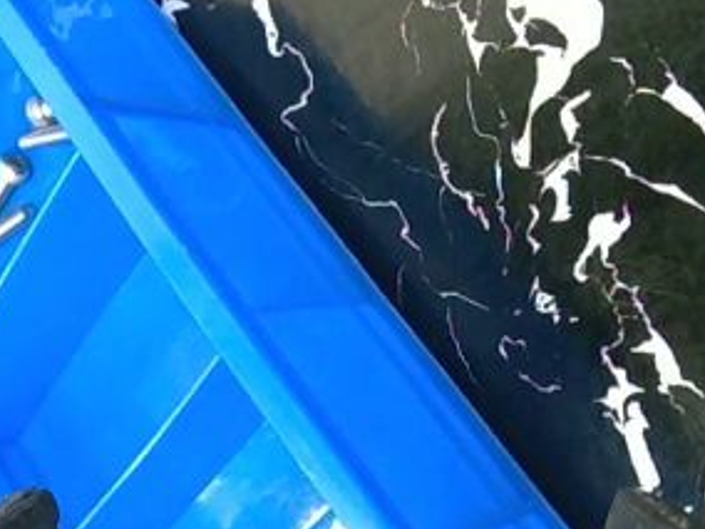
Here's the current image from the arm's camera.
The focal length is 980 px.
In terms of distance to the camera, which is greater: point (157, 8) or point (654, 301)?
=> It's point (157, 8).
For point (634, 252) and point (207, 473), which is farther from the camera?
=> The more distant is point (207, 473).
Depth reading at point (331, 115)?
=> It's about 325 millimeters away.
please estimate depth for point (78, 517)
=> The depth is 392 millimeters.
